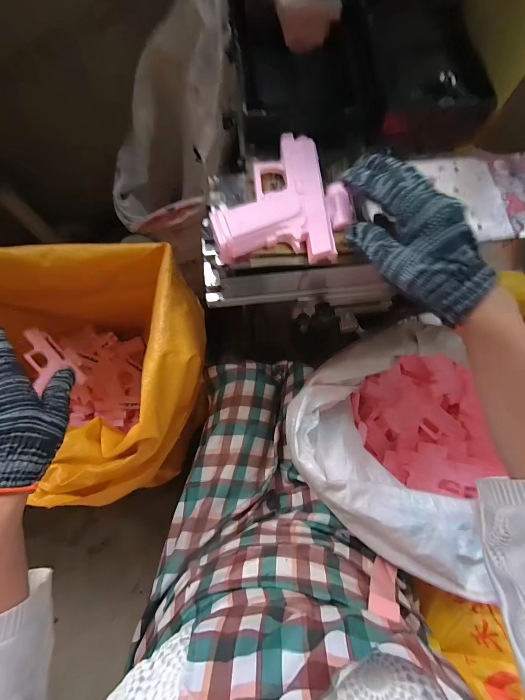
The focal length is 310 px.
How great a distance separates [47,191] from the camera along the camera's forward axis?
99.4 cm

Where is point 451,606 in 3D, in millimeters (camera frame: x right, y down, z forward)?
(284, 386, 463)

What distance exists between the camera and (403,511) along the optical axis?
0.389 metres

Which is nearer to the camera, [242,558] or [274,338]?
[242,558]

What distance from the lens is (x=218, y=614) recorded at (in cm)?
28.2

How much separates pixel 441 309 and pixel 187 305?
352 mm

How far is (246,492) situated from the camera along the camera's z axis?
0.464 m

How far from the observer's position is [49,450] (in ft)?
0.905

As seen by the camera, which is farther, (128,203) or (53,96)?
(53,96)

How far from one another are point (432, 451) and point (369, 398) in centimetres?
14.2

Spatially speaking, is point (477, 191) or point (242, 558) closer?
point (477, 191)

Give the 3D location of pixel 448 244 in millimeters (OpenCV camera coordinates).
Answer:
(131, -74, 216)

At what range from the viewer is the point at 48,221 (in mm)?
1042

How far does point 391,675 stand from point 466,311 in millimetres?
266

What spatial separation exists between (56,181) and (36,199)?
0.087 m

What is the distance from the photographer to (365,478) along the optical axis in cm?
47.8

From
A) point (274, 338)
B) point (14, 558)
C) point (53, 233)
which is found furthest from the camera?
point (53, 233)

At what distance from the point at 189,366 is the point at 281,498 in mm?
252

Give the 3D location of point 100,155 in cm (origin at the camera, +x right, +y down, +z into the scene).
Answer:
(-57.6, -69.4, 109.5)

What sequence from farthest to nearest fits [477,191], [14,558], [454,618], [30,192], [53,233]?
[53,233]
[30,192]
[454,618]
[477,191]
[14,558]

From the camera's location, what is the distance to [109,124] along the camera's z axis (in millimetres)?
1086

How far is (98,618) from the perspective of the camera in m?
0.965

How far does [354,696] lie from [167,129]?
0.870 m
